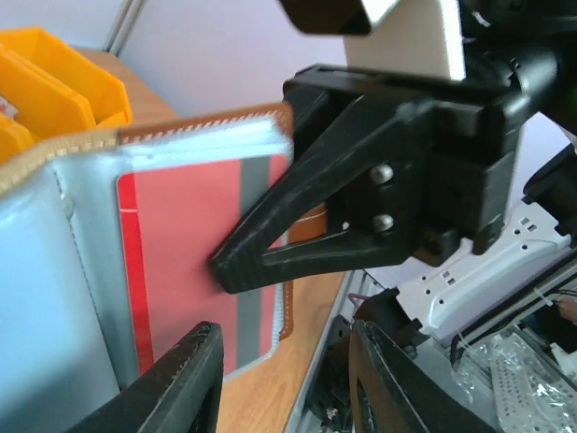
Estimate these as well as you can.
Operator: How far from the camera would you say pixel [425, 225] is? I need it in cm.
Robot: Pixel [425, 225] sits about 14.1 cm away.
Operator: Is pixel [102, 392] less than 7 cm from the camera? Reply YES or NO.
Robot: NO
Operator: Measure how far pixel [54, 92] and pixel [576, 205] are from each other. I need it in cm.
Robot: That's roughly 62.0 cm.
